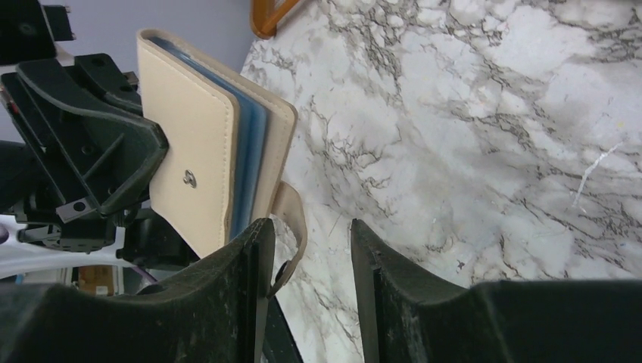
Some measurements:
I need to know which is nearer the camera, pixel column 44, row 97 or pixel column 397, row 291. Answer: pixel column 397, row 291
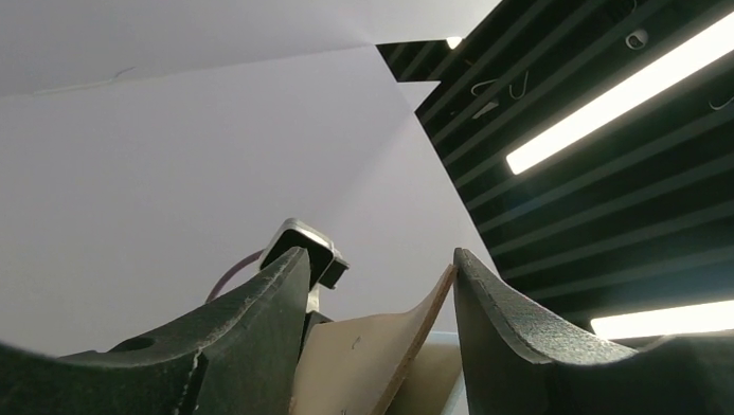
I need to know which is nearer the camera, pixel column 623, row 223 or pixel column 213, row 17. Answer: pixel column 213, row 17
